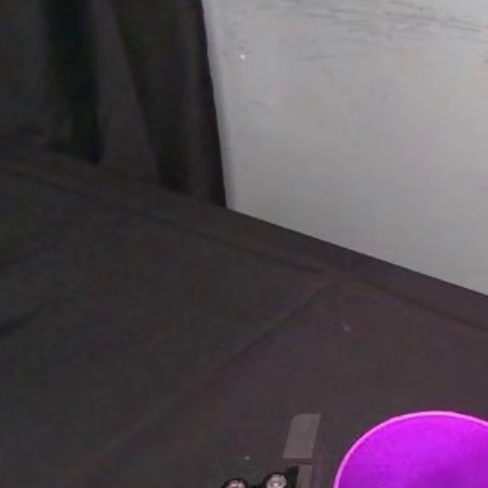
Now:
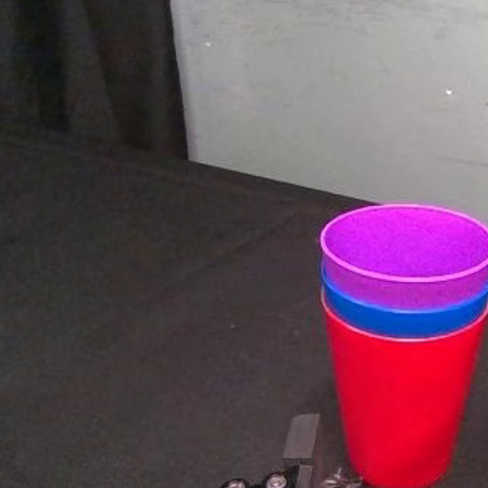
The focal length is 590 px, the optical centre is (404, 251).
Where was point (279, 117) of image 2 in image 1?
[316, 135]
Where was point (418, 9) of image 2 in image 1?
[465, 30]
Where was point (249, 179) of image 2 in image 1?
[278, 234]
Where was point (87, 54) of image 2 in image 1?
[119, 70]
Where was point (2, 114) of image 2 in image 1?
[34, 134]
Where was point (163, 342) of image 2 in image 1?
[171, 482]
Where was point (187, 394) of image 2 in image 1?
out of view
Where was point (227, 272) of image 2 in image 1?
[246, 374]
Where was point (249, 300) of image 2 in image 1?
[268, 419]
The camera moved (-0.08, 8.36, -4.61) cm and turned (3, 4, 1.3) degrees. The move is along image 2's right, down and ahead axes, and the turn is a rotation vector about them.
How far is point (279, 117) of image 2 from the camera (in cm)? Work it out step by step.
Same point in image 1: (316, 135)
Lens distortion: small
Without the rotation = (316, 135) rotated by (-3, -4, -1.3) degrees = (272, 168)
Shift in y = 168 - 117 = 51 px
Pixels from centre = 168 - 251 = -83 px
Depth = (focal length * move down - pixels from centre * move ahead) / shift = (590 * 8.36 - (-83) * (-4.61)) / 51 = (4932.4 - 382.63) / 51 = 4549.77 / 51 = 89.2 cm
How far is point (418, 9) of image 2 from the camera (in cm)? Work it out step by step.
Same point in image 1: (465, 30)
Lens distortion: small
Without the rotation = (465, 30) rotated by (-3, -4, -1.3) degrees = (418, 65)
Shift in y = 65 - 9 = 56 px
Pixels from centre = 65 - 251 = -186 px
Depth = (focal length * move down - pixels from centre * move ahead) / shift = (590 * 8.36 - (-186) * (-4.61)) / 56 = (4932.4 - 857.46) / 56 = 4074.94 / 56 = 72.8 cm
